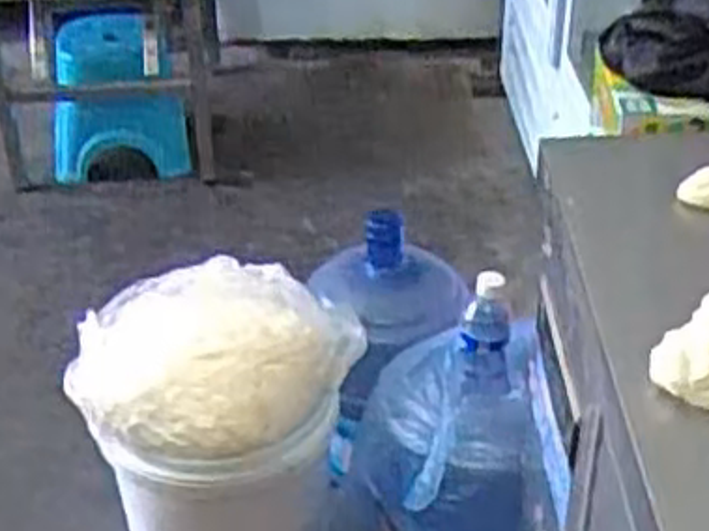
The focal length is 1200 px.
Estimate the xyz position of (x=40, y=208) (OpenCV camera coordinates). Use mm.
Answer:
(-640, -116, 2457)

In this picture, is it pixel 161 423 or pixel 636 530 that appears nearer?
pixel 636 530

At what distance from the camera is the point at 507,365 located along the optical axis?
4.829 ft

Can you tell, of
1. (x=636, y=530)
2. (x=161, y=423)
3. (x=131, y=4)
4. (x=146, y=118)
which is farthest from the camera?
(x=146, y=118)

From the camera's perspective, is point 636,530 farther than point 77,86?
No

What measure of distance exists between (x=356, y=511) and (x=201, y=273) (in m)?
0.392

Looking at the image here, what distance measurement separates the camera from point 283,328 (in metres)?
1.486

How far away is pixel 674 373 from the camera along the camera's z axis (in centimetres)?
83.3

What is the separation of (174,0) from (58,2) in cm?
22.4

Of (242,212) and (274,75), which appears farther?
(274,75)

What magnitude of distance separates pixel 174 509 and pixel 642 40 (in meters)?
0.816

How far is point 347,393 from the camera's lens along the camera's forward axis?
5.412 feet

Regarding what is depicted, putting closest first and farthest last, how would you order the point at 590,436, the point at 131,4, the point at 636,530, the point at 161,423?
1. the point at 636,530
2. the point at 590,436
3. the point at 161,423
4. the point at 131,4

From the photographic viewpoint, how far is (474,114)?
2862 mm

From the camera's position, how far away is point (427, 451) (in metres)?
1.440

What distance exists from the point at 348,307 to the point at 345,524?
30.2 centimetres

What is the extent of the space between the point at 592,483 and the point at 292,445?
46.9 cm

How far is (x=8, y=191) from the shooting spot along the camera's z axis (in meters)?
2.467

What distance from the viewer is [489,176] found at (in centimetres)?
262.2

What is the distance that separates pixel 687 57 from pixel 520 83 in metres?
1.418

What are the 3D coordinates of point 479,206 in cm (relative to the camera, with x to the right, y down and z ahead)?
(25.7, -12.0, 248.7)

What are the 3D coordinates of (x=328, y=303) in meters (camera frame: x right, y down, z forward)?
(-0.038, 0.055, 1.732)

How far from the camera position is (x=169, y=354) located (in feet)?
4.768
